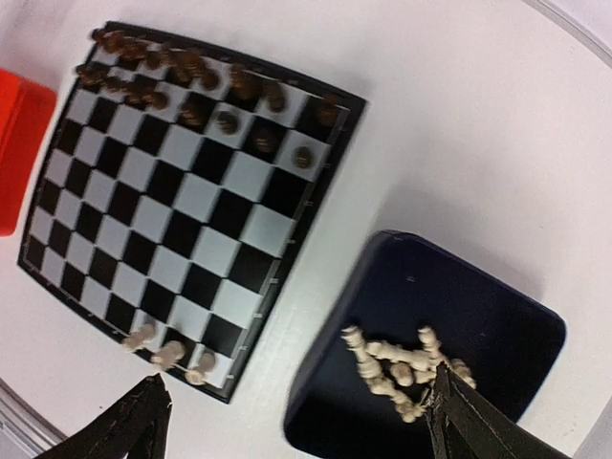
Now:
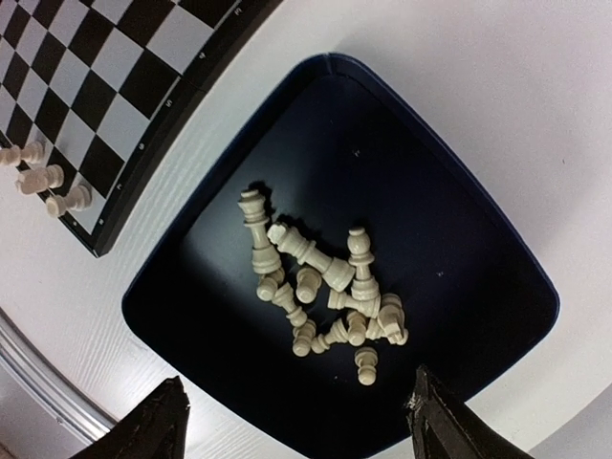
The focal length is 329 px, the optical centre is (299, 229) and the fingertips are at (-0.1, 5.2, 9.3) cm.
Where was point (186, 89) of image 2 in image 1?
[285, 268]
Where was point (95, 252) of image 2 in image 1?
[225, 401]
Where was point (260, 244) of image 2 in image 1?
[364, 358]
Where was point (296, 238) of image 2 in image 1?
[388, 347]
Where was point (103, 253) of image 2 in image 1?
[233, 400]
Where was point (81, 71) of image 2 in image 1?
[182, 265]
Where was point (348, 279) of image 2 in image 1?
[427, 360]
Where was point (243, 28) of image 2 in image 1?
[315, 215]
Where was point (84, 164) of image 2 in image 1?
[206, 337]
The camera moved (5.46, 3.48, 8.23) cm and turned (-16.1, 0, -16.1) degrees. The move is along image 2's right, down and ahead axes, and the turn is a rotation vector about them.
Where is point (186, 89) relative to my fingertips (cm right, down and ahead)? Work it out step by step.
In image 1: (285, 268)
Lens distortion: too large to triangulate
Depth by eye: about 16.6 cm
Right of the camera: about -6.3 cm
Down from the camera: about -7.9 cm
Offset = (right, down, depth) - fingertips = (-6.3, -7.9, 16.6) - (-0.1, 5.2, 9.3) = (-6.2, -13.1, 7.3) cm
Would closing now pinch that exact spot? no
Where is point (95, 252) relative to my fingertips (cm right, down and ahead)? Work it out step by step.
In image 1: (225, 401)
Lens distortion: too large to triangulate
Depth by eye: about 20.7 cm
Right of the camera: about -14.8 cm
Down from the camera: about 1.7 cm
Offset = (right, down, depth) - fingertips = (-14.8, 1.7, 20.7) - (-0.1, 5.2, 9.3) = (-14.7, -3.5, 11.4) cm
Would closing now pinch that exact spot? no
